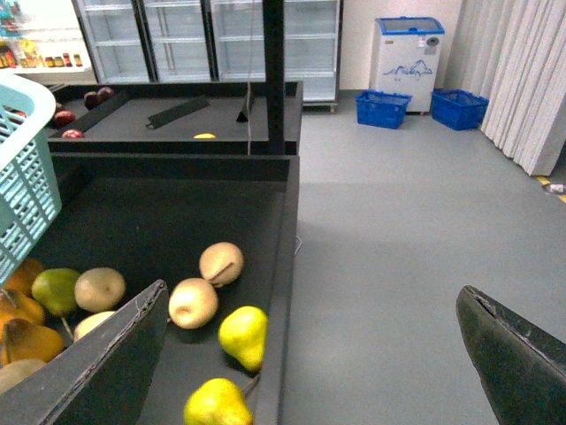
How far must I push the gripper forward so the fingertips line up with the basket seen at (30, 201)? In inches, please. 10.3
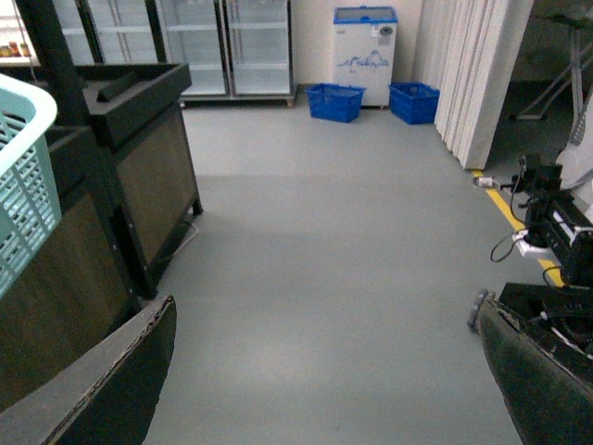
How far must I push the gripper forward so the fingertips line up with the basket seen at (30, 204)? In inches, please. 9.7
